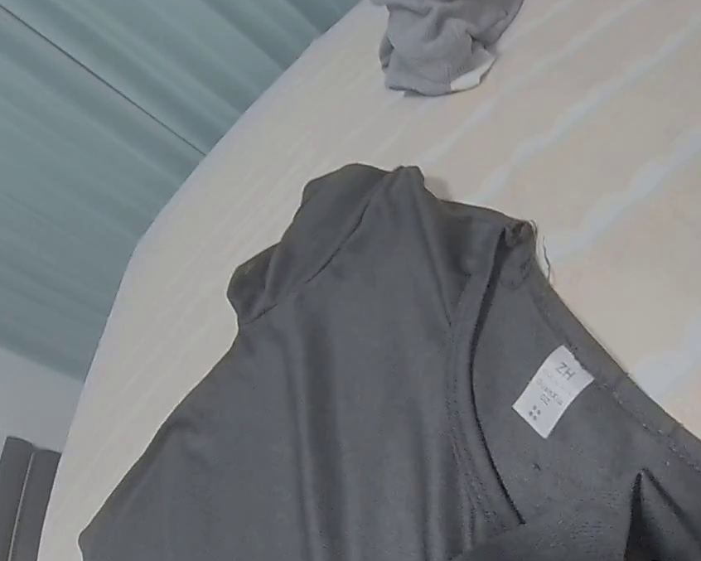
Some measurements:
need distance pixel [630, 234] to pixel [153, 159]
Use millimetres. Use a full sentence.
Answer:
The segment joining pixel [630, 234] and pixel [153, 159] has a length of 1733 mm.
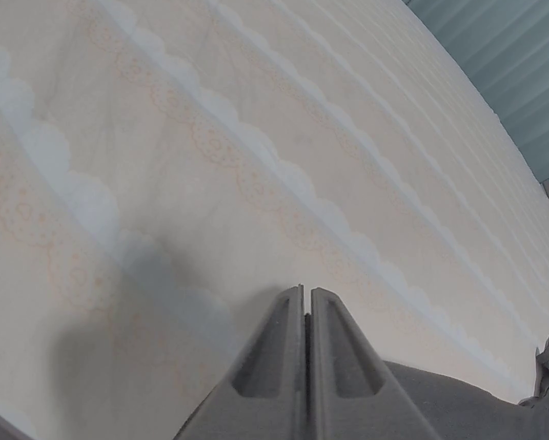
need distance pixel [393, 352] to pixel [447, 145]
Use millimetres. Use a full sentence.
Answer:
The segment joining pixel [393, 352] and pixel [447, 145] has a length of 271 mm.
